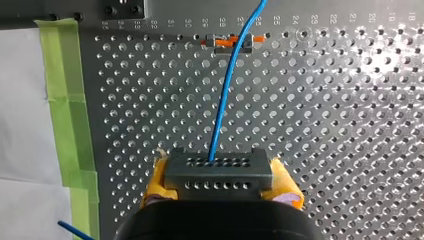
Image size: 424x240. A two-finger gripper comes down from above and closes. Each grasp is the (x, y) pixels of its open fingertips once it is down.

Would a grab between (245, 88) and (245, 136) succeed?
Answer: No

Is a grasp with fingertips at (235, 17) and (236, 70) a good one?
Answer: Yes

